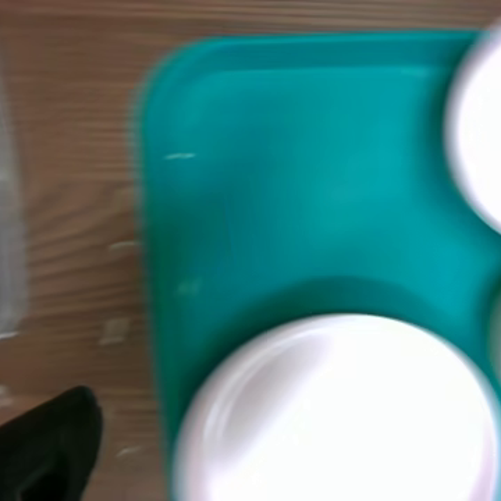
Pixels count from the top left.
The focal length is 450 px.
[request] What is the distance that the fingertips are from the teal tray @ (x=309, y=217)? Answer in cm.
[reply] About 17.4 cm straight-line.
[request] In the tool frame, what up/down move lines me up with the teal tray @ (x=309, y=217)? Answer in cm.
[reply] Move the gripper 2.5 cm down.
